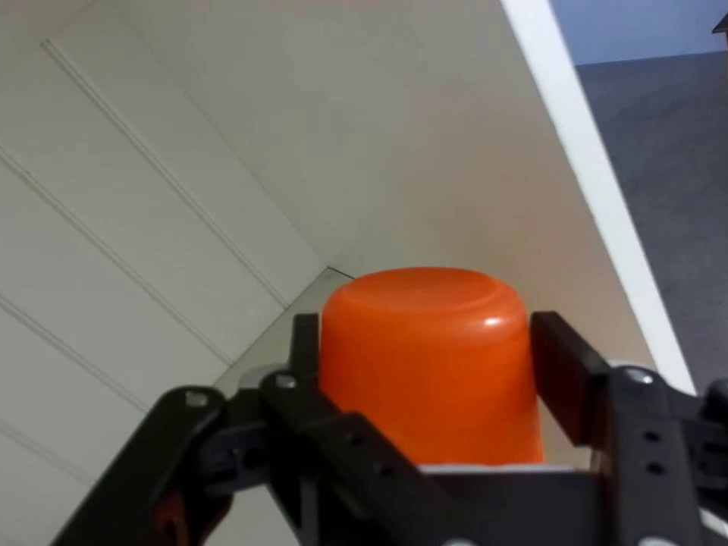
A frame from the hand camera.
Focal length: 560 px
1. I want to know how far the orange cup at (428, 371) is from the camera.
0.14 meters
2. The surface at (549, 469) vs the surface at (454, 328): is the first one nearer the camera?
Yes
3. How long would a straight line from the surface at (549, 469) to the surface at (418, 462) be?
0.05 meters
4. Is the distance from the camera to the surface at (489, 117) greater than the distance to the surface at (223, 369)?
No
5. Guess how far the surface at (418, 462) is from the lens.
0.14 meters
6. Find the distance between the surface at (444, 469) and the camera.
0.10 meters
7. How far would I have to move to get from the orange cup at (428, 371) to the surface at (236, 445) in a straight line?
0.05 meters
